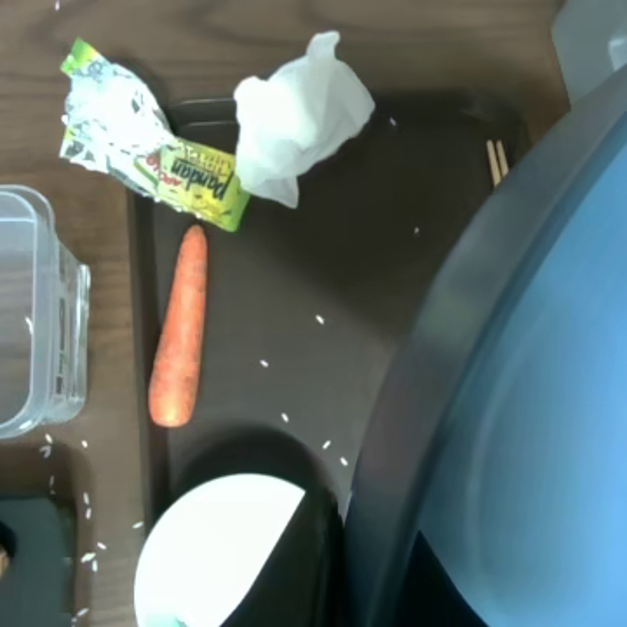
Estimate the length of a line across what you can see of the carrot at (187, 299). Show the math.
Actual span ≈ 13.4 cm
Edge pixels: (167, 425), (200, 227)
Span in the image = √((200 − 167)² + (425 − 227)²) = 201 px
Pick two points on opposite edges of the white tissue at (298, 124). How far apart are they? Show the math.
Actual span ≈ 10.7 cm
Edge pixels: (238, 162), (362, 85)
Span in the image = √((362 − 238)² + (162 − 85)²) = 146 px
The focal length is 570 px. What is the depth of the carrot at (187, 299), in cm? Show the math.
Distance from the camera = focal length × actual span / span in the image = 570 × 13.4 / 201 = 38.0 cm
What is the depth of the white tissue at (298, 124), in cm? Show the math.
Distance from the camera = focal length × actual span / span in the image = 570 × 10.7 / 146 = 41.8 cm
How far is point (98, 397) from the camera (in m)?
0.373
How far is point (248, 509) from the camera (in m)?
0.352
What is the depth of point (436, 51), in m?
0.459
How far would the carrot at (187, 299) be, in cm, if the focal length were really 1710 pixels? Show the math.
Distance from the camera = focal length × actual span / span in the image = 1710 × 13.4 / 201 = 114.0 cm
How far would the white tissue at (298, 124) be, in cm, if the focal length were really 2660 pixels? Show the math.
Distance from the camera = focal length × actual span / span in the image = 2660 × 10.7 / 146 = 194.9 cm
